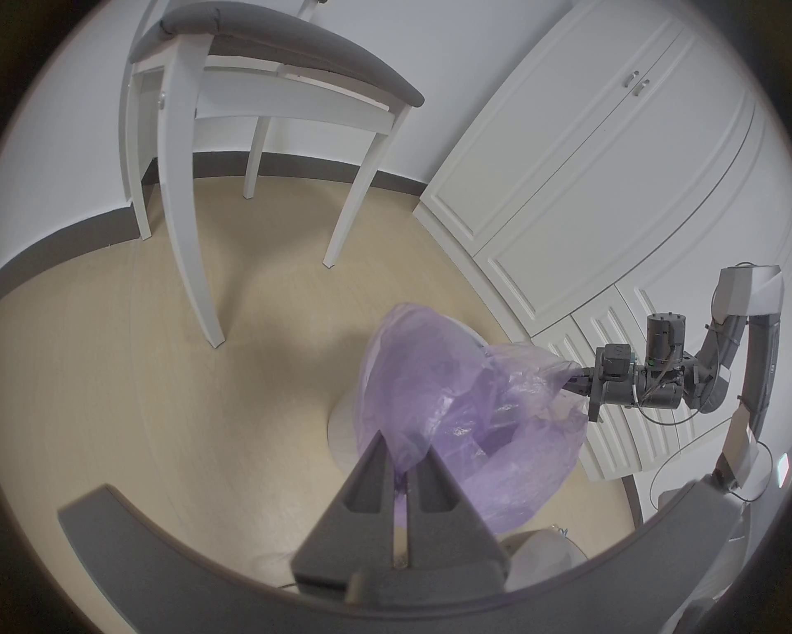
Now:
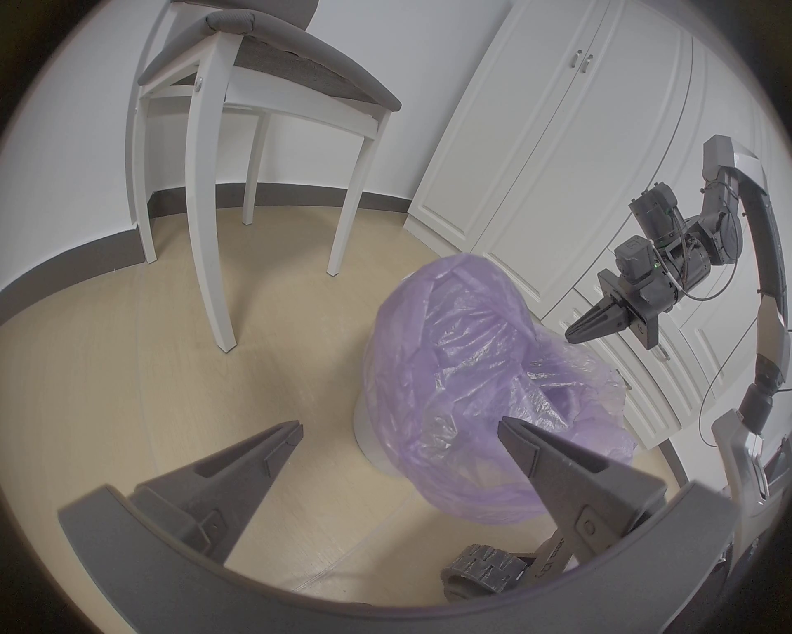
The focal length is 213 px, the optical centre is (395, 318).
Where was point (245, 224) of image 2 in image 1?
[246, 198]
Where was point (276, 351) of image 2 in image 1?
[262, 349]
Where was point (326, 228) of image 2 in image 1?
[331, 209]
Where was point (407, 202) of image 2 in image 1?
[422, 186]
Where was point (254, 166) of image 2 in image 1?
[259, 138]
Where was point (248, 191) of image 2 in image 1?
[250, 164]
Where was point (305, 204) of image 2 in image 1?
[312, 178]
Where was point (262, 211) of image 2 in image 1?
[266, 183]
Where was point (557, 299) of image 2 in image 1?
[552, 321]
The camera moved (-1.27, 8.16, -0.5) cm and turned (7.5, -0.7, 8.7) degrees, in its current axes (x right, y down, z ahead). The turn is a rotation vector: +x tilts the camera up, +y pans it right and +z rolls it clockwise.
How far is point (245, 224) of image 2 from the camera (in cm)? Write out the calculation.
In image 1: (246, 198)
Lens distortion: too large to triangulate
Estimated depth ~ 57.8 cm
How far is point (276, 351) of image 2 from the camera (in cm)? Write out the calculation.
In image 1: (262, 349)
Lens distortion: too large to triangulate
Estimated depth ~ 35.4 cm
